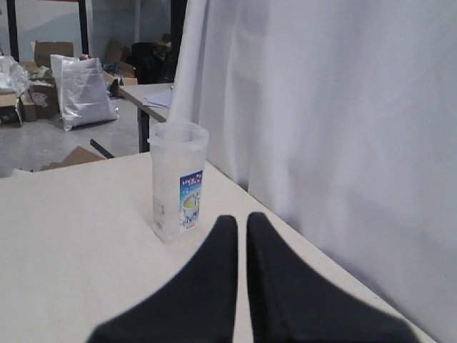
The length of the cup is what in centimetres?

Approx. 17.8 centimeters

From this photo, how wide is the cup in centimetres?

Approx. 7.0 centimeters

